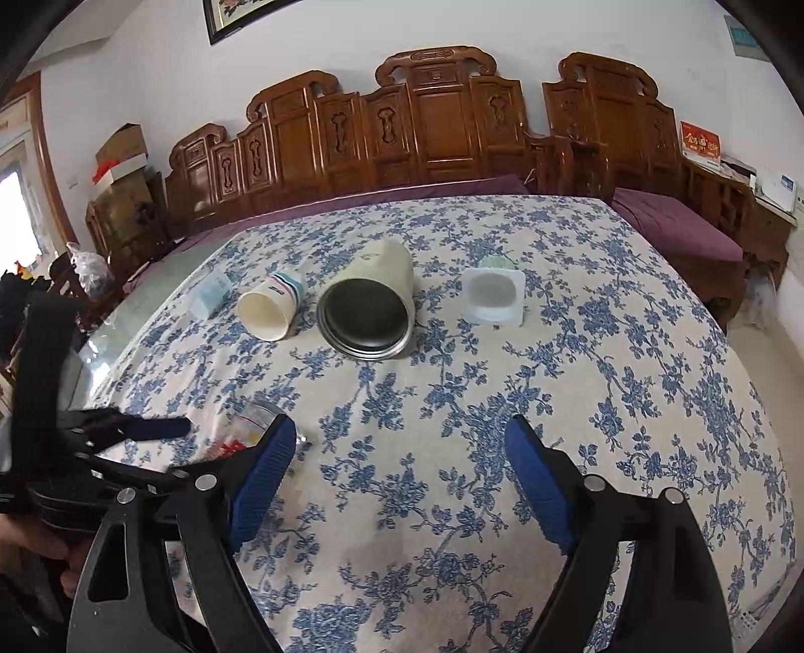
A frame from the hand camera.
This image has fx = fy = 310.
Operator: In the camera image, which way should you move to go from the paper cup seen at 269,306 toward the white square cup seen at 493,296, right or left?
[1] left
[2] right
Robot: [2] right
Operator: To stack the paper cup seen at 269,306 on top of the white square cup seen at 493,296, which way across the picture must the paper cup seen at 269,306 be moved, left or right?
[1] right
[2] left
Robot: [1] right
